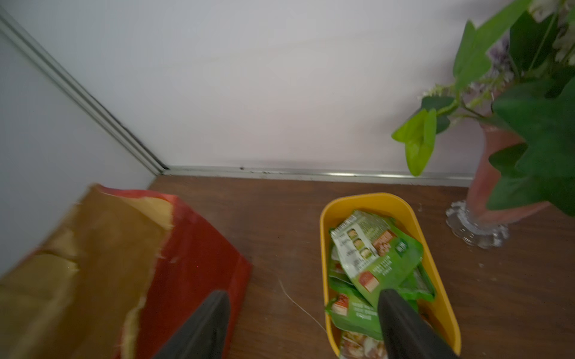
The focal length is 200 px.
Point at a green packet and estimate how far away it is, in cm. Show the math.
Pixel: (380, 253)
Opposite edges: (346, 274), (398, 228)
Size in the image = √((398 - 346)² + (274 - 228)²) = 69 px
Actual size ≈ 11.5 cm
Distance = focal length × actual size / size in the image = 200 × 11.5 / 69 = 33.3 cm
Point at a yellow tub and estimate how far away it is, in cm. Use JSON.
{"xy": [382, 203], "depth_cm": 38.4}
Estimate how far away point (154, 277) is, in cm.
19.4
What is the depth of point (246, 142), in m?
0.522
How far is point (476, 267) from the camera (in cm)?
33.7
